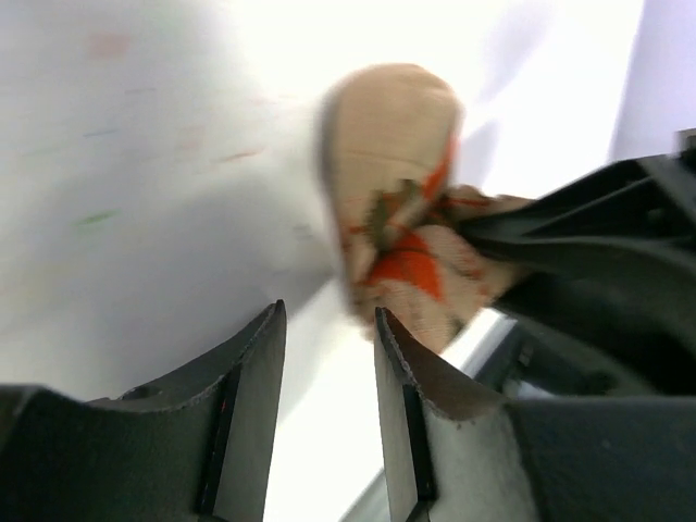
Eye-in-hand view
Please tell me the depth of pixel 269,40 as seen from the camera. (in inches)
=> 4.7 inches
Which is closest to the camera between pixel 628,27 and pixel 321,331?
=> pixel 321,331
Which lies at the greater depth: pixel 326,481 or pixel 196,259?
=> pixel 326,481
